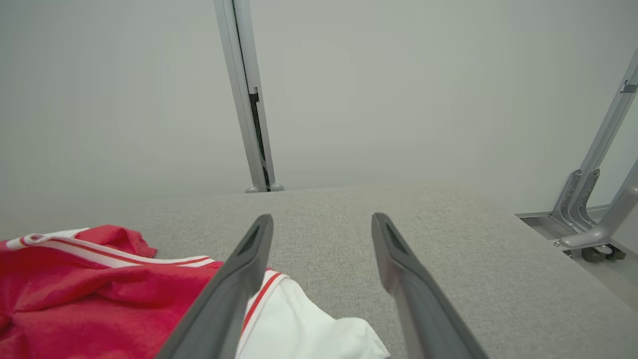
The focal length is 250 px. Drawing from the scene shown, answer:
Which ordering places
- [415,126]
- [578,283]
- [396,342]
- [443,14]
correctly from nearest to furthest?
1. [396,342]
2. [578,283]
3. [443,14]
4. [415,126]

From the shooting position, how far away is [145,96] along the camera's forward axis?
22.00 inches

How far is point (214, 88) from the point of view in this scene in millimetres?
564

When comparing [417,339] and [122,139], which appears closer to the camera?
[417,339]

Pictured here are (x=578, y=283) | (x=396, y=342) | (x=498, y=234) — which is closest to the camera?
(x=396, y=342)

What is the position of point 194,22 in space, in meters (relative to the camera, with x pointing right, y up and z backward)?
(-0.252, 0.325, -0.500)

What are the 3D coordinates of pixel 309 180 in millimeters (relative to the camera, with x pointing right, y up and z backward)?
(-21, -4, -703)

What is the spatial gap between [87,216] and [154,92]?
309 mm

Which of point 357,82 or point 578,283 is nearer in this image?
point 578,283

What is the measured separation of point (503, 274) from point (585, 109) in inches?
27.92

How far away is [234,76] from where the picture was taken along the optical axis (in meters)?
0.55

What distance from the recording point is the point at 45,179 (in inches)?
24.63

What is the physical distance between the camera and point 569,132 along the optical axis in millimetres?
653

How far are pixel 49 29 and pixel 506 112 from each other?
106.8 centimetres

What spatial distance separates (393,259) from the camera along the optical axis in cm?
8.1

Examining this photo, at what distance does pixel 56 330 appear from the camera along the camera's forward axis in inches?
6.49

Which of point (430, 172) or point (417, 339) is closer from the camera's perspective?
point (417, 339)

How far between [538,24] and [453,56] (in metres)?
0.20

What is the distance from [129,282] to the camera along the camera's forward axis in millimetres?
191

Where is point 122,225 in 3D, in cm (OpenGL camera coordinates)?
(-27.6, -6.5, -34.6)

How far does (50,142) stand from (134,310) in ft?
2.23

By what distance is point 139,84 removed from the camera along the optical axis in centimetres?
54.5

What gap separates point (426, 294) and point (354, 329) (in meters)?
0.14
